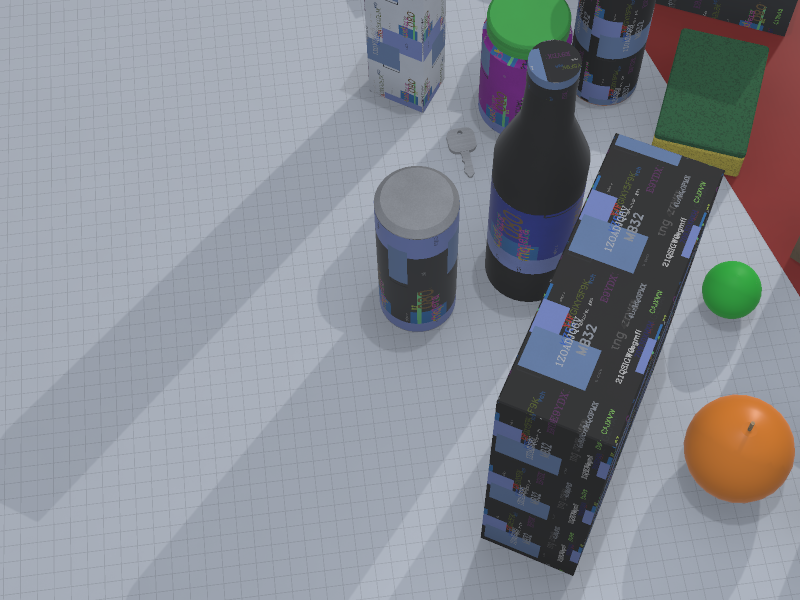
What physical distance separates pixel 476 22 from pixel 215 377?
357 millimetres

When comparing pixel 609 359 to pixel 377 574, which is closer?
pixel 609 359

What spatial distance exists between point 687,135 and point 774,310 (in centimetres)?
14.0

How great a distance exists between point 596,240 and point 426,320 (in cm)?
22.3

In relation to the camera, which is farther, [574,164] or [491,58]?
[491,58]

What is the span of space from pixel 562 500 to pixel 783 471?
0.17m

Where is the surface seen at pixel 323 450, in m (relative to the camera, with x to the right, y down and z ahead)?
(-0.051, 0.100, 0.897)

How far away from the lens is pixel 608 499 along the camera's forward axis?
0.88 meters

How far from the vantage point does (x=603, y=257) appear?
71.3 cm

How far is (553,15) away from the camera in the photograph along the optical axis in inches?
36.52

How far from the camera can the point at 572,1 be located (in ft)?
3.52

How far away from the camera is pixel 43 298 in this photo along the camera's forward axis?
95.4 centimetres

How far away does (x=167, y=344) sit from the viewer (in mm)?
936

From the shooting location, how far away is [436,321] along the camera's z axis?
3.036 ft

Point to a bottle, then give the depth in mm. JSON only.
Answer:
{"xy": [537, 177], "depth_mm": 816}

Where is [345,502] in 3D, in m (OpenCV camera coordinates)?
(-0.035, 0.131, 0.880)

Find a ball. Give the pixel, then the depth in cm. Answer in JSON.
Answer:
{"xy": [731, 289], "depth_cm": 90.7}

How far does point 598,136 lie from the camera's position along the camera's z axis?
1011 mm

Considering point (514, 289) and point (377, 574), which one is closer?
point (377, 574)
